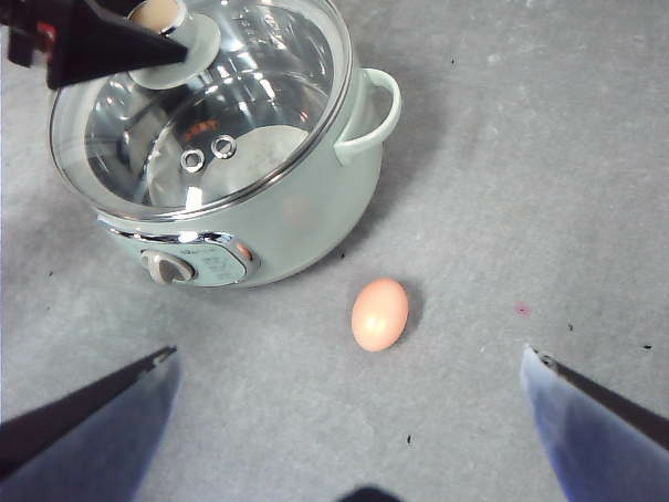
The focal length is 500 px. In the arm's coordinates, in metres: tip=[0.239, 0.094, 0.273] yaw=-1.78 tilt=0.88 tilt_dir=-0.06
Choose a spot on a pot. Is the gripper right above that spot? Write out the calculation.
Pot: at (311, 210)
Where the gripper would land: (424, 471)
Error right in the picture ≈ -0.067 m
Error up in the picture ≈ 0.169 m
Picture right, in the arm's axes = (cos(yaw), sin(yaw)) = (cos(-1.78), sin(-1.78)) = (-0.208, -0.978)
Picture up, in the arm's axes = (-sin(yaw), cos(yaw)) = (0.978, -0.208)
Move = error right * picture right + error up * picture up = -0.067 * (-0.208, -0.978) + 0.169 * (0.978, -0.208) = (0.179, 0.030) m
New position = tip + move = (0.239, 0.094) + (0.179, 0.030) = (0.418, 0.124) m
Length of the move = sqrt(0.179^2 + 0.030^2) = 0.181 m
Lined up (within 0.02 m)? 0.181 >= 0.02, so no
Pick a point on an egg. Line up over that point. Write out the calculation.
Egg: at (380, 313)
Where the gripper would land: (424, 471)
Error right in the picture ≈ -0.024 m
Error up in the picture ≈ 0.106 m
Picture right, in the arm's axes = (cos(yaw), sin(yaw)) = (cos(-1.78), sin(-1.78)) = (-0.208, -0.978)
Picture up, in the arm's axes = (-sin(yaw), cos(yaw)) = (0.978, -0.208)
Move = error right * picture right + error up * picture up = -0.024 * (-0.208, -0.978) + 0.106 * (0.978, -0.208) = (0.109, 0.001) m
New position = tip + move = (0.239, 0.094) + (0.109, 0.001) = (0.348, 0.095) m
Length of the move = sqrt(0.109^2 + 0.001^2) = 0.109 m
Lined up before moving (within 0.02 m)? 0.109 >= 0.02, so no
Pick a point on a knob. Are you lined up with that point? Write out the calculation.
Knob: at (201, 46)
Where the gripper would land: (424, 471)
Error right in the picture ≈ -0.126 m
Error up in the picture ≈ 0.251 m
Picture right, in the arm's axes = (cos(yaw), sin(yaw)) = (cos(-1.78), sin(-1.78)) = (-0.208, -0.978)
Picture up, in the arm's axes = (-sin(yaw), cos(yaw)) = (0.978, -0.208)
Move = error right * picture right + error up * picture up = -0.126 * (-0.208, -0.978) + 0.251 * (0.978, -0.208) = (0.272, 0.071) m
New position = tip + move = (0.239, 0.094) + (0.272, 0.071) = (0.511, 0.165) m
Length of the move = sqrt(0.272^2 + 0.071^2) = 0.281 m
Lined up (within 0.02 m)? 0.281 >= 0.02, so no
